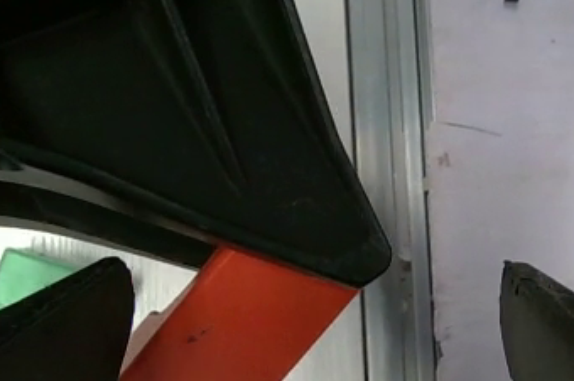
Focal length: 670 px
Is the rail at column 384, row 44 leftward or rightward of the gripper? Answer in a sentence.
Answer: Relative to the end effector, the rail at column 384, row 44 falls on the right.
Is the rail at column 384, row 44 beyond where the jaws end up after a 600 mm advance along their pointing direction? Write 1 for yes and 0 for no.
Answer: 0
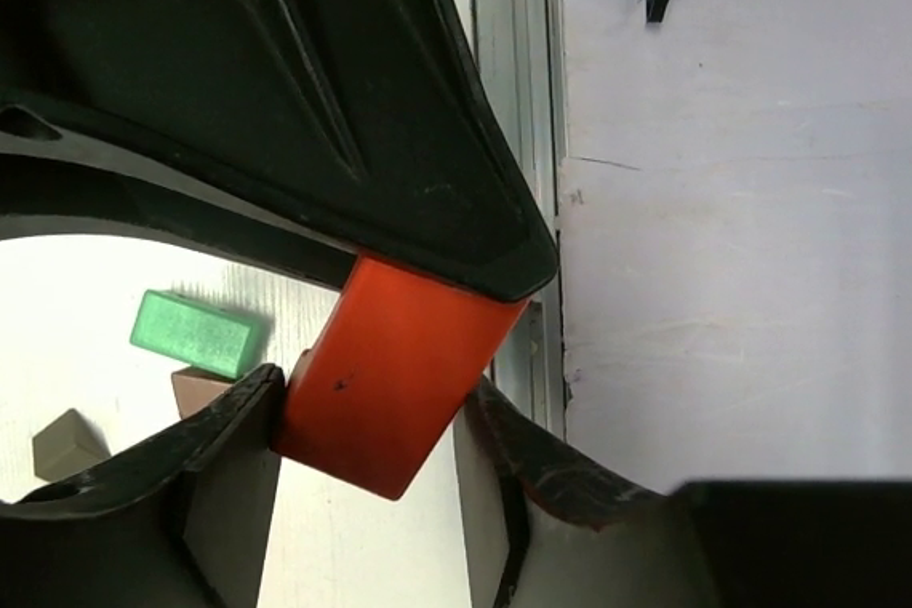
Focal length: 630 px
Is the mint-green slab at column 192, row 330 leftward or rightward of the gripper? Answer in a sentence.
Answer: Relative to the end effector, the mint-green slab at column 192, row 330 falls on the left.
Is the mint-green slab at column 192, row 330 beyond where the jaws end up after a 200 mm advance along their pointing direction? Write 1 for yes and 0 for no.
Answer: 0
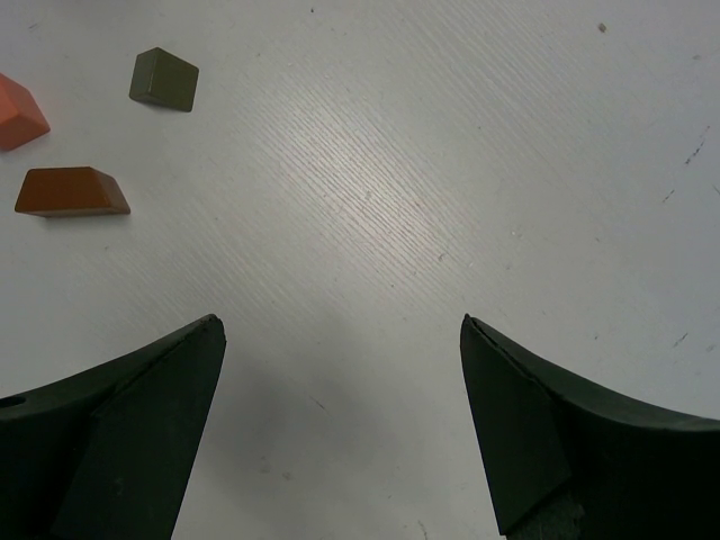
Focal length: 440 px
Is the brown wedge leftward or rightward of the gripper? Answer in a sentence.
Answer: Relative to the end effector, the brown wedge falls on the left.
Is the orange cube beyond where the jaws end up after a 340 mm advance along their pointing direction? Write 1 for yes and 0 for no.
Answer: 0
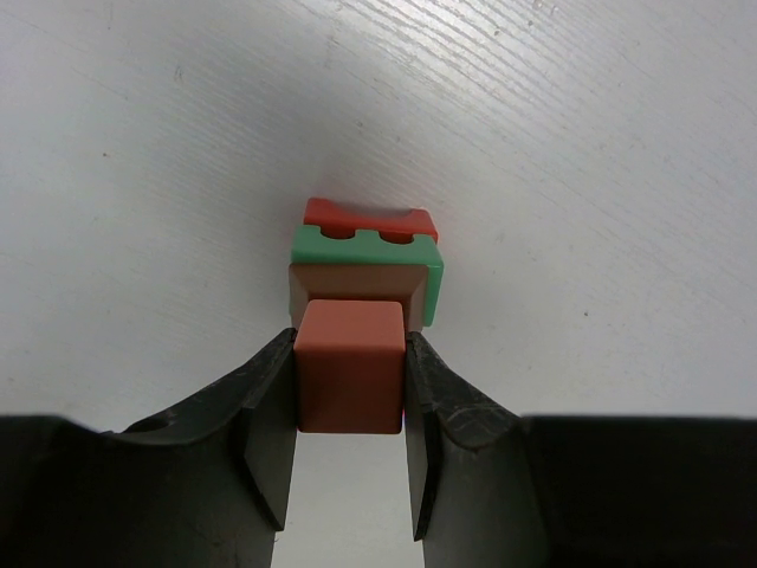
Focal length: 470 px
Is the tower at column 368, row 253 beyond where the jaws end up after a 20 mm advance along their pointing direction? Write 1 for yes and 0 for no.
Answer: 1
